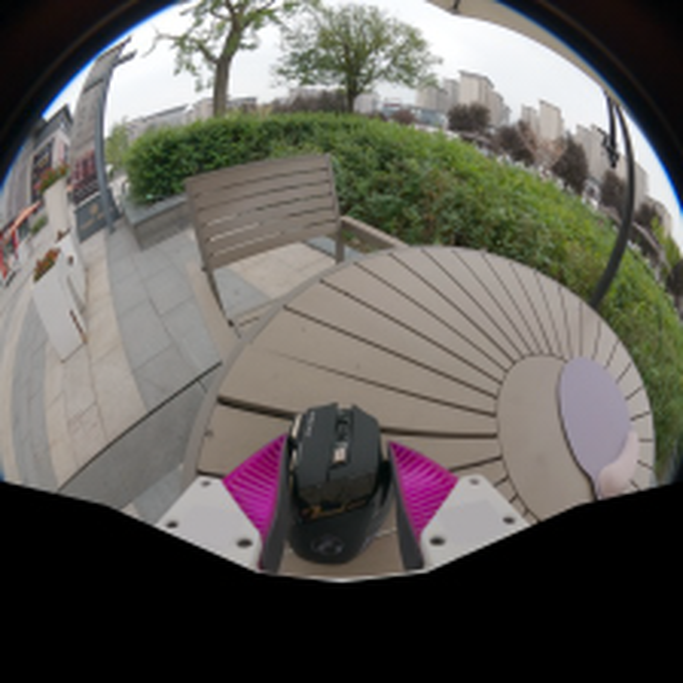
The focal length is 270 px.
(1) Where along the depth axis is point (471, 175), counting from the camera?
a: 6895 millimeters
b: 1630 millimeters
c: 4263 millimeters
d: 2636 millimeters
Solution: b: 1630 millimeters
(2) Say the depth of point (339, 205).
a: 2140 millimeters
b: 3913 millimeters
Solution: a: 2140 millimeters
(3) what depth is point (187, 291) at
a: 1600 millimeters
b: 1047 millimeters
Solution: a: 1600 millimeters
(4) What's the depth to point (553, 300)?
a: 1033 millimeters
b: 253 millimeters
c: 404 millimeters
d: 646 millimeters
Solution: c: 404 millimeters
(5) What is the direct line distance between point (205, 300) and point (141, 379)?
a: 997 millimeters
b: 631 millimeters
c: 399 millimeters
d: 252 millimeters
Solution: a: 997 millimeters
